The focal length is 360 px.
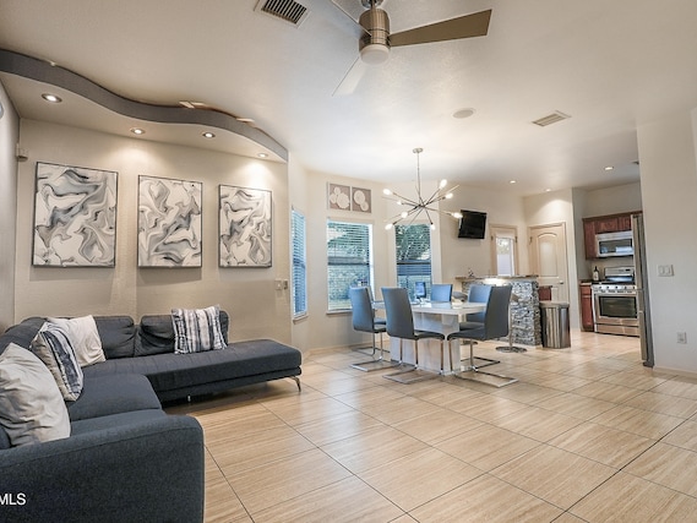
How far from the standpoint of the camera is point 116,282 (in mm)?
3598

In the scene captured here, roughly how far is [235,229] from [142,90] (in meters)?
1.70

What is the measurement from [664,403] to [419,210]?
14.1 ft

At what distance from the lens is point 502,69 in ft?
10.0

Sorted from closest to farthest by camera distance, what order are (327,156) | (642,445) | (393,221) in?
(642,445), (327,156), (393,221)

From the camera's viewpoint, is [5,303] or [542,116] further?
[542,116]

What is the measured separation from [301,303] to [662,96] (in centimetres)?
480

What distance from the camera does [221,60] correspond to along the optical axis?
9.16ft

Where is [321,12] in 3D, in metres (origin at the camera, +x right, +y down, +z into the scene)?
(-0.15, -1.31, 1.87)

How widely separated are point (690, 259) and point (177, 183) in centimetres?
574

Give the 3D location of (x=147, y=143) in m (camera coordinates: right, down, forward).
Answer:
(-2.24, -1.31, 3.87)

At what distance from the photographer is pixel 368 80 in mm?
3147

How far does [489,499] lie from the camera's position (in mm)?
1864

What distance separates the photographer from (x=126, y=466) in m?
1.18

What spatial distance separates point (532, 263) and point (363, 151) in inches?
207

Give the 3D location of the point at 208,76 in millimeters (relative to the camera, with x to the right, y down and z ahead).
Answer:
(-1214, -1602, 3032)

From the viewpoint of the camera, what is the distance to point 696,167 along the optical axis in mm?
3959

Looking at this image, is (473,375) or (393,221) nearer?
(473,375)

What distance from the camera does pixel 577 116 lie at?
13.6ft

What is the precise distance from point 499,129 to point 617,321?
15.6 feet

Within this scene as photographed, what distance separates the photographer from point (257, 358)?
3.42 meters

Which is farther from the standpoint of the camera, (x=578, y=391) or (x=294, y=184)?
(x=294, y=184)

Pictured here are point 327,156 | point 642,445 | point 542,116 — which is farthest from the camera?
point 327,156
